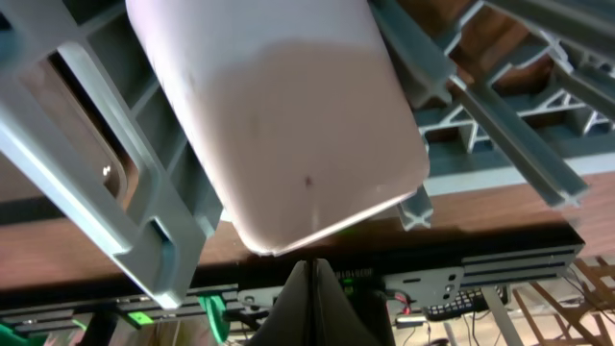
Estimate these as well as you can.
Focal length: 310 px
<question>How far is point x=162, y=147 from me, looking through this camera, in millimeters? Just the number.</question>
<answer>141</answer>
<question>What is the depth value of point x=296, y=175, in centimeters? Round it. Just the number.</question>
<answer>8</answer>
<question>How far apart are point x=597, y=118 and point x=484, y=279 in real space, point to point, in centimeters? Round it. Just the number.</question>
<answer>18</answer>
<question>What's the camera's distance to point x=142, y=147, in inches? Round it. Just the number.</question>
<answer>5</answer>
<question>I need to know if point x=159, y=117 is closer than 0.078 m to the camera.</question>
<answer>No.</answer>
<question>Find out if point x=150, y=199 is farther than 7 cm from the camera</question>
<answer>Yes.</answer>
